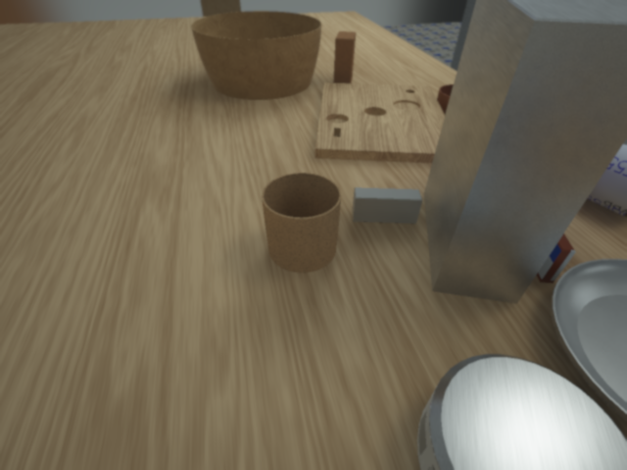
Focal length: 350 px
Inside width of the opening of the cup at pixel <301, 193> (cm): 5.3cm
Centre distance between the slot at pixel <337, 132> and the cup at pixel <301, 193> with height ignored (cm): 18.6cm
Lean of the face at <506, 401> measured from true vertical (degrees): 90°
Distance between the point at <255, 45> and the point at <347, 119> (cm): 15.4cm
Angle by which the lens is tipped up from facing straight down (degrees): 48°
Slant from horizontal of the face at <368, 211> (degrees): 90°
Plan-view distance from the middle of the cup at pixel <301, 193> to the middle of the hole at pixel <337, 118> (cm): 22.5cm
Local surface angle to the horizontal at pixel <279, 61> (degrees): 82°
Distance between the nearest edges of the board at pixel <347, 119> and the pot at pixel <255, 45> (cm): 2.3cm
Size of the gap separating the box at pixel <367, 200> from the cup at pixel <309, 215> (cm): 2.6cm
